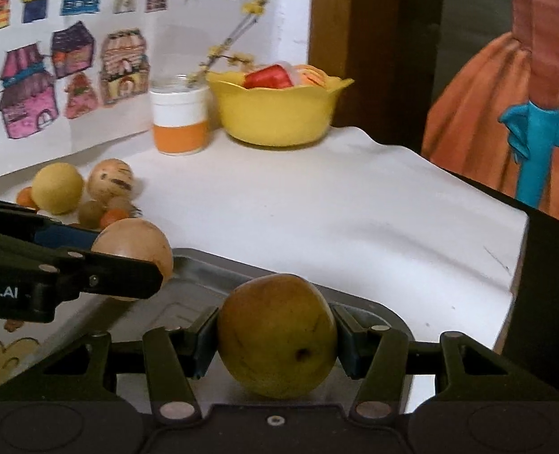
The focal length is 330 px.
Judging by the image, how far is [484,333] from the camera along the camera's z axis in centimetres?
20.5

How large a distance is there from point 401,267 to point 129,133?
40.1cm

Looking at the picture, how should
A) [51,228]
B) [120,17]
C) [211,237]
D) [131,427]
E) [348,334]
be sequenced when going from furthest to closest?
[120,17]
[211,237]
[51,228]
[348,334]
[131,427]

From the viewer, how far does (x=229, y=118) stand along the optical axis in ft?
1.509

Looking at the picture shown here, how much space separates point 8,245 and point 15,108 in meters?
0.333

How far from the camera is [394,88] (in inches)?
27.45

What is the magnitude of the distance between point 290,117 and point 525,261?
65.2 centimetres

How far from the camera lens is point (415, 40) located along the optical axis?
60.9 centimetres

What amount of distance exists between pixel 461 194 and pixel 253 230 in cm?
28.6

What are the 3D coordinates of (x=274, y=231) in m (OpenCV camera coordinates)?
(-0.004, 0.004, 0.311)

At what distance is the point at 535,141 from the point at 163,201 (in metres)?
0.701

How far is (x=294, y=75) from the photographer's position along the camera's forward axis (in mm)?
411

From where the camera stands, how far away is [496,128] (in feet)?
1.904

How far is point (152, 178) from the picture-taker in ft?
1.291

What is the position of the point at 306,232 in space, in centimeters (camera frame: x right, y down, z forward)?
(2.5, 0.5, 31.1)

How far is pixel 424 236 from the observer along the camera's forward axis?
31.5 centimetres

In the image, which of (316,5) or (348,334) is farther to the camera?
(316,5)

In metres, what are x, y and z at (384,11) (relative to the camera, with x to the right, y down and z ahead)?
(0.212, -0.435, 0.552)

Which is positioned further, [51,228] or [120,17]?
[120,17]

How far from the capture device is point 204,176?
0.402 metres

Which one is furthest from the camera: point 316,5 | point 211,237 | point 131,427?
point 316,5

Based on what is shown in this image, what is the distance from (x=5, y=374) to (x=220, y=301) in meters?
0.168

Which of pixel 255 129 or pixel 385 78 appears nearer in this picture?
pixel 255 129
